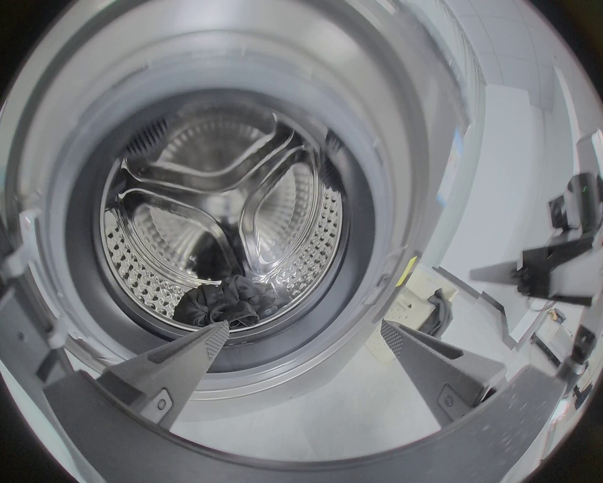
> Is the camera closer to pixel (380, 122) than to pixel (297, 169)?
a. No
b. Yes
b. Yes
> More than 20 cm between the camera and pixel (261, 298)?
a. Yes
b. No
a. Yes
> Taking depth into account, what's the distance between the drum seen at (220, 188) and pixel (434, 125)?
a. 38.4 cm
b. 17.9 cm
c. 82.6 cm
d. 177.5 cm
a. 38.4 cm
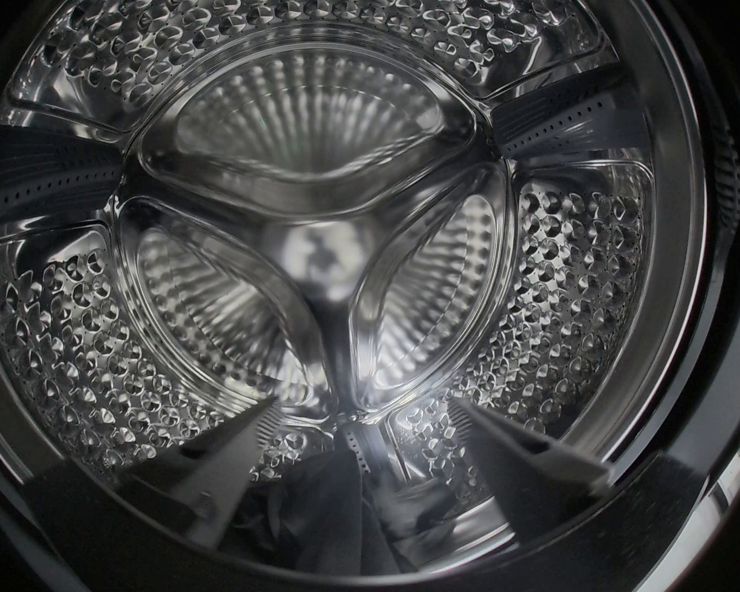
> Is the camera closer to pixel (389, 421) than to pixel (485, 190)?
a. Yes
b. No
b. No
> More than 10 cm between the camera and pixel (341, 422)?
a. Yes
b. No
a. Yes
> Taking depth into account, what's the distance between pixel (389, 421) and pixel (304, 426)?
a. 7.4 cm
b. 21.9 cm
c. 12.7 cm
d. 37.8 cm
c. 12.7 cm
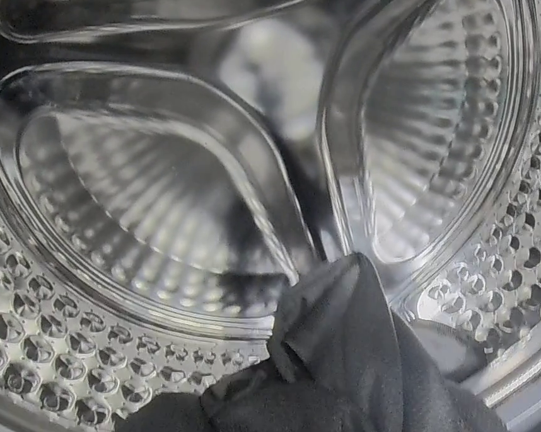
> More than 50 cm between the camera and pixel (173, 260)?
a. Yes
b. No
b. No
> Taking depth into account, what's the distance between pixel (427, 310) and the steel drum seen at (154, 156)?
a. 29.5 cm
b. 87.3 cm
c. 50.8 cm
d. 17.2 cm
a. 29.5 cm
